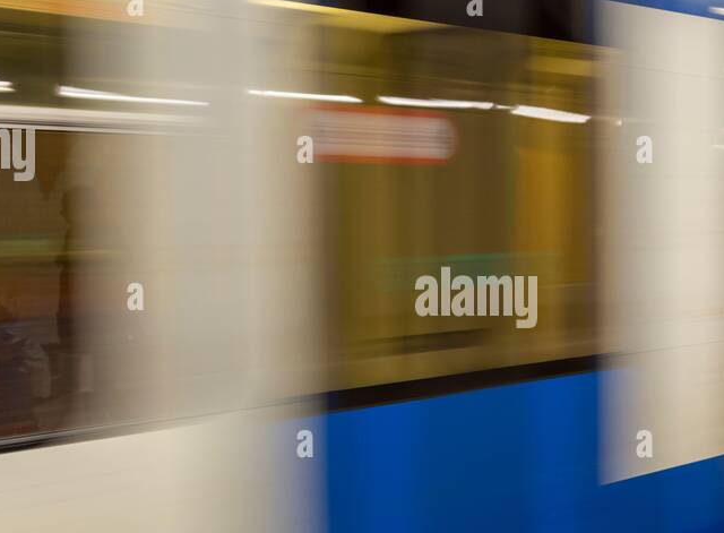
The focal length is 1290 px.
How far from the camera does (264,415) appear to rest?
130 inches

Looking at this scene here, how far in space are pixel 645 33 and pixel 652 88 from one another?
7.4 inches

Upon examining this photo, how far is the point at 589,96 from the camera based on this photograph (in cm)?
423

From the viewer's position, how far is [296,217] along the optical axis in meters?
3.38

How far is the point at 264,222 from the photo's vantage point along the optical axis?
3.32m

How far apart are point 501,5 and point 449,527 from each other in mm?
1583

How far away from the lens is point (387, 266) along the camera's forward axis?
3.59 meters

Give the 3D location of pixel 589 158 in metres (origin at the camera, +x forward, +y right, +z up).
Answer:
(4.23, 0.75, 0.35)

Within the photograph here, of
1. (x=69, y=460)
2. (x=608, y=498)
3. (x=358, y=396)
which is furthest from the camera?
(x=608, y=498)

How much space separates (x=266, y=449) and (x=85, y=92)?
984mm

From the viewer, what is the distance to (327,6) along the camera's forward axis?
138 inches

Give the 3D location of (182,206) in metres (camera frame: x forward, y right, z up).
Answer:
(3.17, -0.43, 0.14)

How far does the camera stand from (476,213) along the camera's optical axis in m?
3.84

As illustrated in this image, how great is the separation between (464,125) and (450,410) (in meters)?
0.84

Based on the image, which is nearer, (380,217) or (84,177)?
(84,177)

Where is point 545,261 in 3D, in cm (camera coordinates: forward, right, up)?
(408, 58, 1)

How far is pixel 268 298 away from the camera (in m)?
3.33

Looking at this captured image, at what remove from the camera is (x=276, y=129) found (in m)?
3.35

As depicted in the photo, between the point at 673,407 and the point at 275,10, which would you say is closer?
the point at 275,10

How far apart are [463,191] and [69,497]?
1.48m

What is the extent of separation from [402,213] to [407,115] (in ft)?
0.91

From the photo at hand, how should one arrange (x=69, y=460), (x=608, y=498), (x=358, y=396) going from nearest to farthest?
(x=69, y=460) < (x=358, y=396) < (x=608, y=498)

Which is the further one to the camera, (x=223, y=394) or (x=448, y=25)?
(x=448, y=25)
